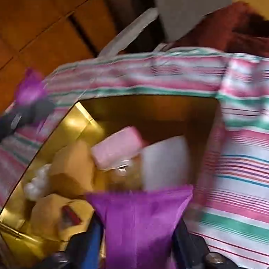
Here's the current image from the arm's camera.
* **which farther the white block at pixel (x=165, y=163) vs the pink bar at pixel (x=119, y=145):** The pink bar.
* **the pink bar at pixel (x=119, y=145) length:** 75 millimetres.
